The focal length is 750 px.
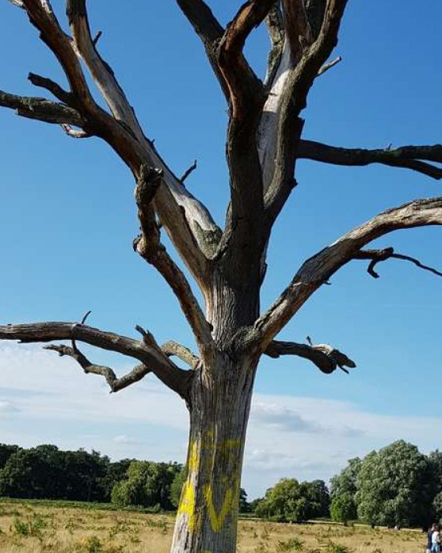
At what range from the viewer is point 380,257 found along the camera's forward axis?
947 centimetres

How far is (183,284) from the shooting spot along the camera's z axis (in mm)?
8504

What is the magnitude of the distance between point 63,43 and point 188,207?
9.56 feet

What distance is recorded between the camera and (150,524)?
38682 mm

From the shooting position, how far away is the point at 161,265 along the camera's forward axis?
8216 mm

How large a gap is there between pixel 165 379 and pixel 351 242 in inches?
110

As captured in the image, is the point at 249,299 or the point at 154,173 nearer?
the point at 154,173

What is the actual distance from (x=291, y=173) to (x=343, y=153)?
112 centimetres

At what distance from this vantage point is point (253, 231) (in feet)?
30.7

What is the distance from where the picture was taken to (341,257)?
30.0 ft

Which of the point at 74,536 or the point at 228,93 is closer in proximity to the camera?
the point at 228,93

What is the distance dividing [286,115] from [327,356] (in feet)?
10.7

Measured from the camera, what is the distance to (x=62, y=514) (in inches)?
1736

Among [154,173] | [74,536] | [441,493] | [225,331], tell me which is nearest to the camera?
[154,173]

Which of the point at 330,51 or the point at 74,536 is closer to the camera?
the point at 330,51

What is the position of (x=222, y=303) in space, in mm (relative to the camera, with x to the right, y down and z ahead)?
(15, 336, 9247)

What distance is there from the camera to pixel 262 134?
1032 cm

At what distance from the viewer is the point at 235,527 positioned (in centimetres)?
845

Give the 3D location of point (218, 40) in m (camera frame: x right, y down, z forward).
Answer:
(-0.03, -2.87, 9.19)

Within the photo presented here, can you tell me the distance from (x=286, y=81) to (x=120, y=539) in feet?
55.6

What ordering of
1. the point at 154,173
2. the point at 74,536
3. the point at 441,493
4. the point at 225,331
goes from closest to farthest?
the point at 154,173 < the point at 225,331 < the point at 74,536 < the point at 441,493

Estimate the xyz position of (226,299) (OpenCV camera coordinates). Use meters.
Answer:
(0.06, 0.29, 9.25)

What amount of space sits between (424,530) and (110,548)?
54279mm
